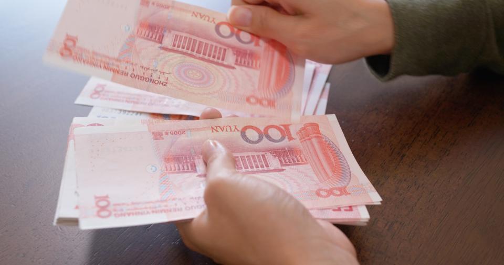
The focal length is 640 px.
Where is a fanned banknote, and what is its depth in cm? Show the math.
Location: (72, 197)
Edges: (64, 168), (366, 216)
Span in the image = √((366 − 64)² + (216 − 168)²) = 306 px
Real span ≈ 15.6 cm
Distance = focal length × real span / span in the image = 640 × 15.6 / 306 = 32.6 cm
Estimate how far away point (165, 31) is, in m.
0.393
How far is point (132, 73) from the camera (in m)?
0.383
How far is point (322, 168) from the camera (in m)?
0.360
